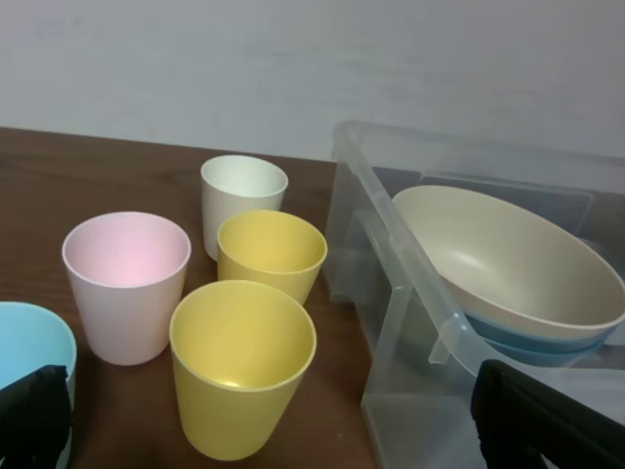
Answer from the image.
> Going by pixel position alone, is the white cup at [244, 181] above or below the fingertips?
The white cup at [244, 181] appears above the fingertips in the 2D image.
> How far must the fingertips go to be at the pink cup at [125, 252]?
Close to 22.2 cm.
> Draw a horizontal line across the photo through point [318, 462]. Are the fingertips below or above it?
In the photo, the fingertips are above point [318, 462].
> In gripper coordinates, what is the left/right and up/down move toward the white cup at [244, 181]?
You'd move 1.8 cm left and 5.5 cm down.
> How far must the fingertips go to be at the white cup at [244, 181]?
Close to 30.7 cm.
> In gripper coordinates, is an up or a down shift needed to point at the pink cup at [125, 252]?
It's down in the gripper's frame.
